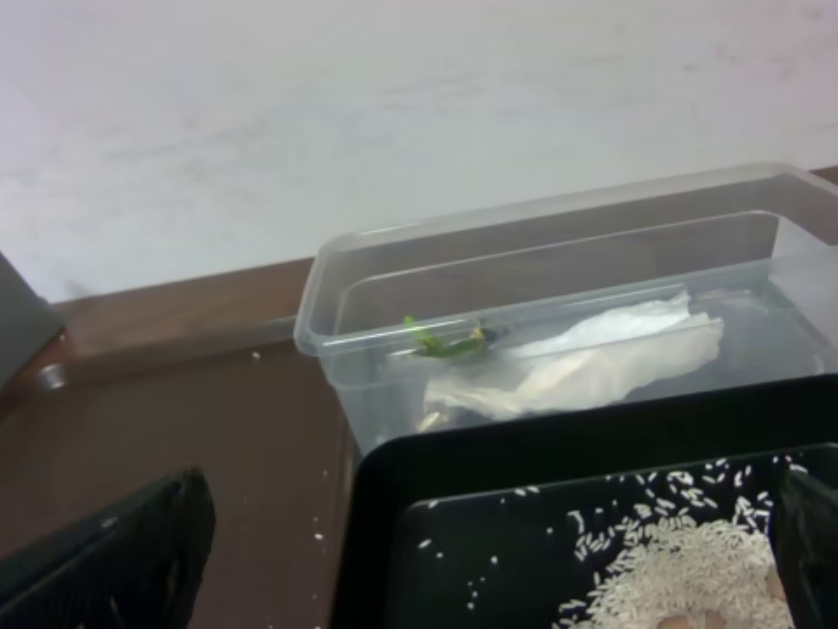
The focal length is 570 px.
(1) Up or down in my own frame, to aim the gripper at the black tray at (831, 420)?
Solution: down
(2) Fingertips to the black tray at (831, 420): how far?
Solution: 27.4 cm
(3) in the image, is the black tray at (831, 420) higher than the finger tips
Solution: yes
